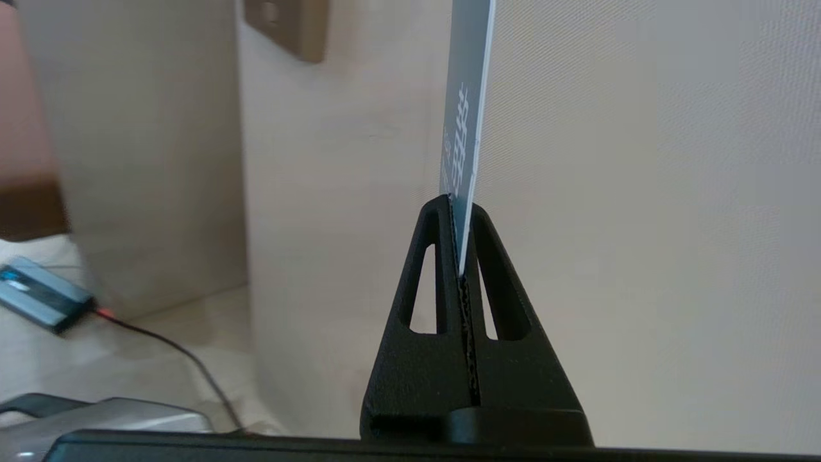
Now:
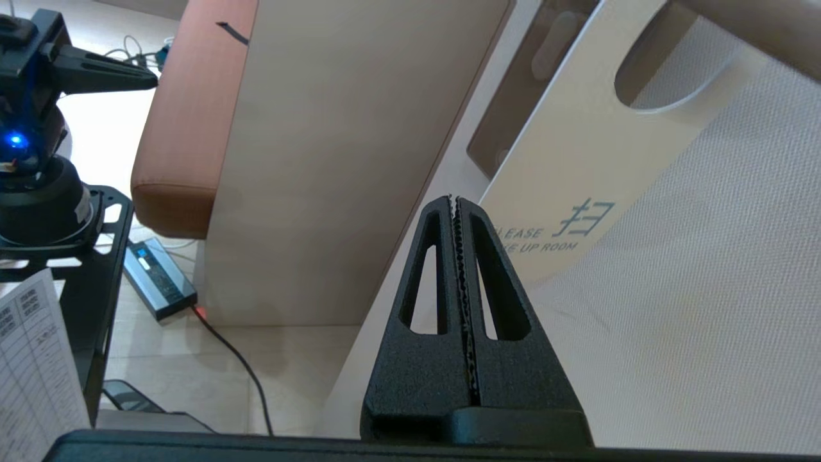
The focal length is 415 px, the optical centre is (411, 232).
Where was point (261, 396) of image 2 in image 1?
[200, 367]
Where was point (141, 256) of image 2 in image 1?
[10, 279]
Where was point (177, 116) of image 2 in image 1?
out of view
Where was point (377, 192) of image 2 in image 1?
[238, 132]
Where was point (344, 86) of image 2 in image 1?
[152, 25]
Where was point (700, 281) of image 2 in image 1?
[428, 54]
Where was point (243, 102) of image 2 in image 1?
[41, 65]
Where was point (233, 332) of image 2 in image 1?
[149, 320]
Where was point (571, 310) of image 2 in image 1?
[369, 130]
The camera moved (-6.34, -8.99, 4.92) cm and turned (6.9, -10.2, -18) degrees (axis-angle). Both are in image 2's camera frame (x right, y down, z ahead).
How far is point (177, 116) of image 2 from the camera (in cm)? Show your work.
Match in image 1: out of view, so can't triangulate
Depth by eye: about 79.9 cm
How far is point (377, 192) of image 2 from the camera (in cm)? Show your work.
Match in image 1: (238, 132)
Lens distortion: small
Corrected for the turn = (238, 132) rotated by (-6.9, 10.2, 18) degrees = (350, 153)
Disparity in y = 153 - 192 = -39 px
Pixels from centre = 153 - 232 = -79 px
Depth = (focal length * move down - pixels from centre * move ahead) / disparity = (415 * (-8.99) - (-79) * 4.92) / (-39) = (-3730.85 - (-388.68)) / (-39) = -3342.17 / (-39) = 85.7 cm
